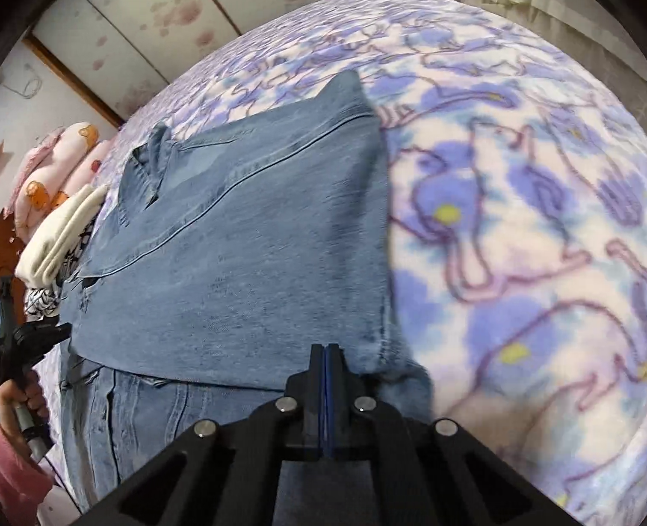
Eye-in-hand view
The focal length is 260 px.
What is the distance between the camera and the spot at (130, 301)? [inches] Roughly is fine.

Relative to the camera, the spot at (130, 301) sits at a depth of 8 in.

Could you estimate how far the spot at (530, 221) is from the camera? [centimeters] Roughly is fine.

The spot at (530, 221) appears at a camera distance of 11 cm.

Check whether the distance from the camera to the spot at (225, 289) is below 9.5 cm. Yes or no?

no

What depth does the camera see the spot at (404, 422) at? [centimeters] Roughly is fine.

The distance from the camera to the spot at (404, 422) is 6 cm.

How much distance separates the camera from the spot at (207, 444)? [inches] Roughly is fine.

Seen from the camera, the spot at (207, 444) lies at a depth of 2 in.

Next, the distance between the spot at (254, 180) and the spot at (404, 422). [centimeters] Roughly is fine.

The segment joining the spot at (254, 180) and the spot at (404, 422) has a length of 18 cm.

